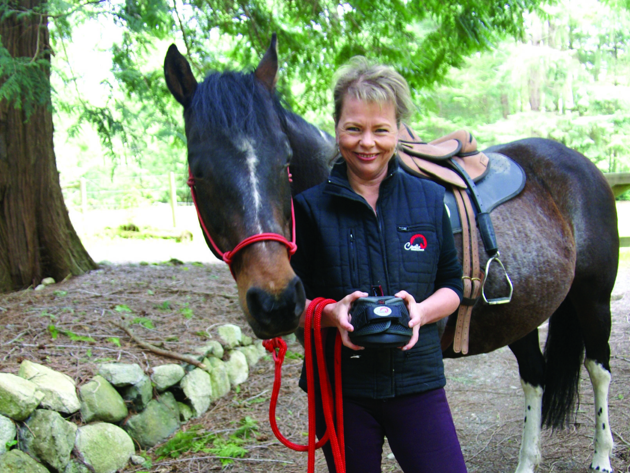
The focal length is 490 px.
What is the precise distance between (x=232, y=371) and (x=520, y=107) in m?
14.3

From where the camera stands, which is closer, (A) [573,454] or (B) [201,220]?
(B) [201,220]

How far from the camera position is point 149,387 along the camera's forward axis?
325cm

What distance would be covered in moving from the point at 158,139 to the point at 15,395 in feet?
8.14

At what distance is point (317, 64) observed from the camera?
544 cm

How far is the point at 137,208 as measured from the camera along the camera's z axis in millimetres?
11596

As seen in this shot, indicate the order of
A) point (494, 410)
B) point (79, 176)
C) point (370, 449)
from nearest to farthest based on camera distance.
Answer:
point (370, 449), point (494, 410), point (79, 176)

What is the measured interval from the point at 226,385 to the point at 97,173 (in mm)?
21783

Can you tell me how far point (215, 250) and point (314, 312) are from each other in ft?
1.24

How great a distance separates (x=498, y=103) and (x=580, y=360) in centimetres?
1495

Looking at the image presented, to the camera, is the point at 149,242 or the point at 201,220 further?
the point at 149,242

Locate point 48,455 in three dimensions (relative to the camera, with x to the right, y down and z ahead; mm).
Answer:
(-1336, 1095, 2464)

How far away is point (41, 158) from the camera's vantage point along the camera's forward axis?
203 inches

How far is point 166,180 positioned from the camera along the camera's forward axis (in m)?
14.9

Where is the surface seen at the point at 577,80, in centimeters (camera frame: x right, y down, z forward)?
(755, -448, 1434)

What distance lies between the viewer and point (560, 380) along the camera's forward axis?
3082 millimetres

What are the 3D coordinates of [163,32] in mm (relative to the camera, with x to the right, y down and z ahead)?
(-1431, -1923, 4654)

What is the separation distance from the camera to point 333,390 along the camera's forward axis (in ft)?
4.85

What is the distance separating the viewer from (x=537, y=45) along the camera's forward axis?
14915mm

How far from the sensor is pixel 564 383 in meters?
3.07

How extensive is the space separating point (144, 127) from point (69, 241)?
184cm

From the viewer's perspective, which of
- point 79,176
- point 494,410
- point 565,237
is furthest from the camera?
point 79,176
